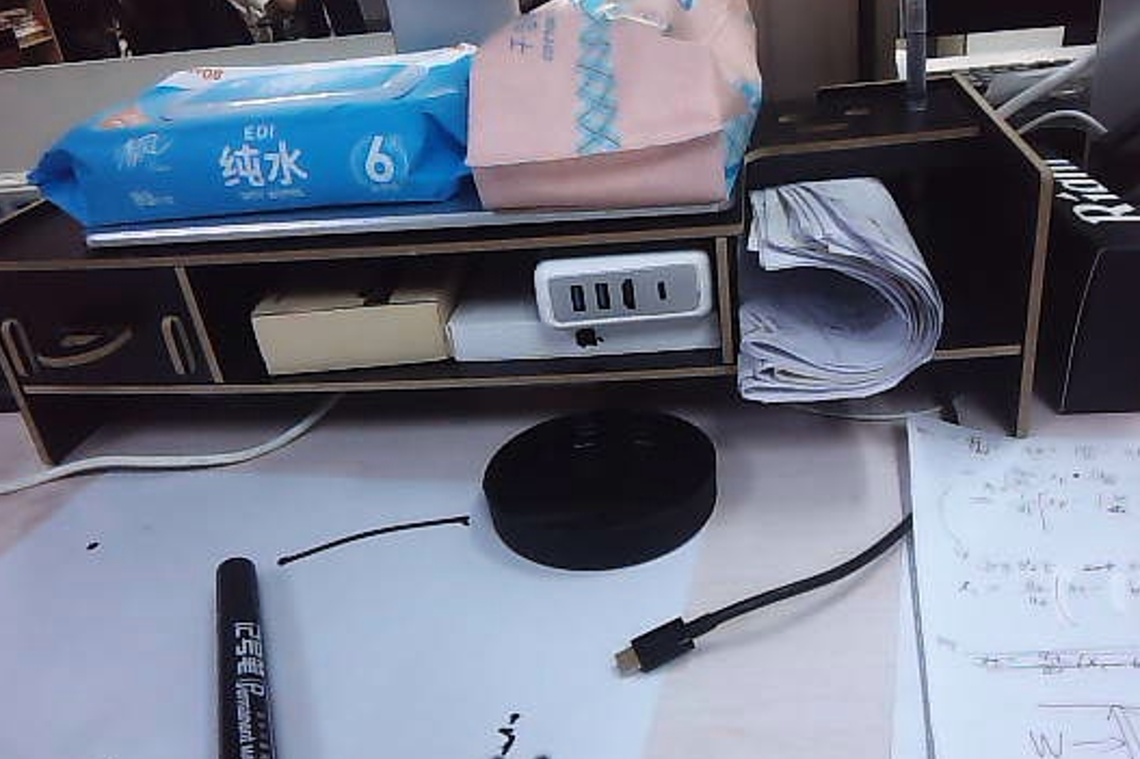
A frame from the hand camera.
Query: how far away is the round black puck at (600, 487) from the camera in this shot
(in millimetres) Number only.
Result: 418
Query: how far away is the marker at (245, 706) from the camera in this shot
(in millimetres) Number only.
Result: 317
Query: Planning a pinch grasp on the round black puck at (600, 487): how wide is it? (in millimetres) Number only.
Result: 99
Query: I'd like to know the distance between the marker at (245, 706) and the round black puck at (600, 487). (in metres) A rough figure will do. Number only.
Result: 0.16
